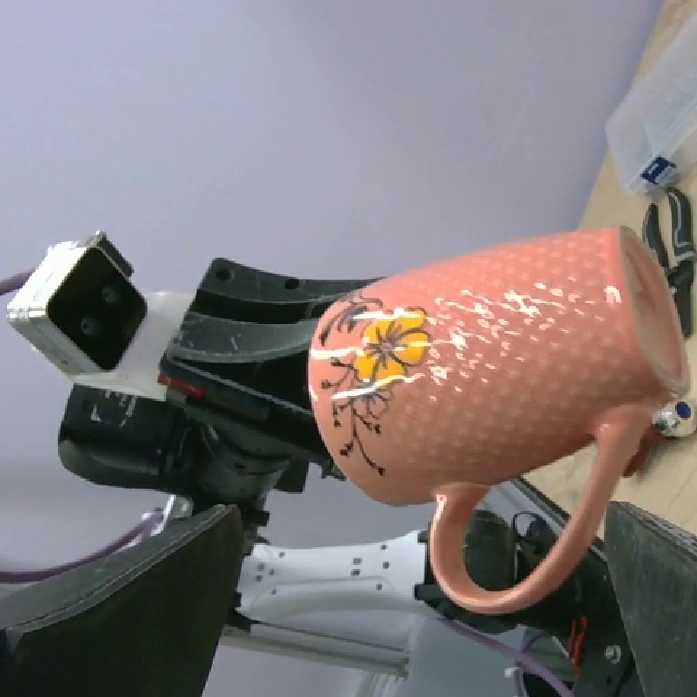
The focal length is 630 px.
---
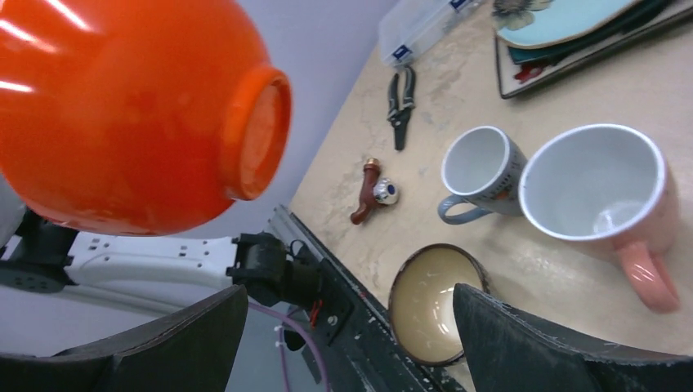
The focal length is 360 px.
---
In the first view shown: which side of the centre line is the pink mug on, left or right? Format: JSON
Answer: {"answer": "right"}
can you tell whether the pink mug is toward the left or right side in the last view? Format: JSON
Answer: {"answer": "right"}
